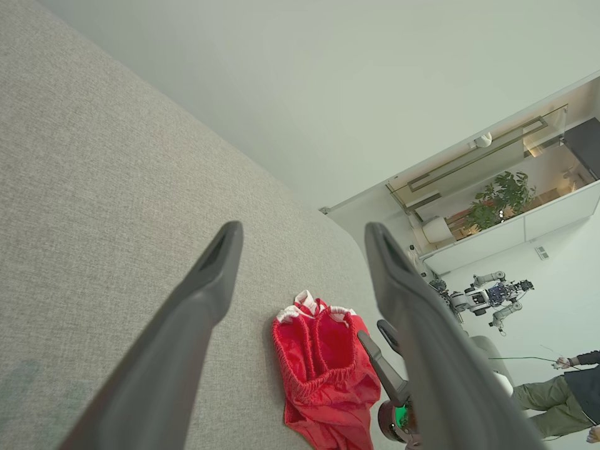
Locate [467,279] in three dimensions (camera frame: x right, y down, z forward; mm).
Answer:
(2135, 688, 3915)

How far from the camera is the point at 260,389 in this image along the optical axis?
0.277m

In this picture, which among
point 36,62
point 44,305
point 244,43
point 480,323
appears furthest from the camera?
point 480,323

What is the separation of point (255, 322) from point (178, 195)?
14.4 cm

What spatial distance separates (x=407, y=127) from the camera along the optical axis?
2.673 ft

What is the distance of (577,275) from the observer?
332.6 centimetres

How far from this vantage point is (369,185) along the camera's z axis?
1.009 m

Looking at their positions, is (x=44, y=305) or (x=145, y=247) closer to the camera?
(x=44, y=305)

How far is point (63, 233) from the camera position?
186mm

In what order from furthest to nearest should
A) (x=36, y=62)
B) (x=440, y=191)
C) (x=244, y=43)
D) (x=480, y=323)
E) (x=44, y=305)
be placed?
(x=440, y=191) > (x=480, y=323) > (x=244, y=43) > (x=36, y=62) > (x=44, y=305)

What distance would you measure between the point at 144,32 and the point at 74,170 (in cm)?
46.1

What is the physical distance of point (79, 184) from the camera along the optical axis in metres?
0.208

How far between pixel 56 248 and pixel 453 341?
0.214 meters

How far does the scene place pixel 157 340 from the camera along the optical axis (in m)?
0.064

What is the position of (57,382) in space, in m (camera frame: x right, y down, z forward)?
(-0.130, 0.085, 0.158)

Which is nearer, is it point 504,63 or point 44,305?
point 44,305

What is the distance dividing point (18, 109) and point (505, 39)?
2.771ft

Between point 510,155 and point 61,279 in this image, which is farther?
point 510,155

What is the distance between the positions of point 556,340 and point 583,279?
0.751m

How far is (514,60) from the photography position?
68.5cm

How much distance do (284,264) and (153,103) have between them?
0.243m

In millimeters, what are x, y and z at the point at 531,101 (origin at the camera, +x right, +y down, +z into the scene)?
(623, -332, 800)

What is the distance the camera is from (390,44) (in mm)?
614
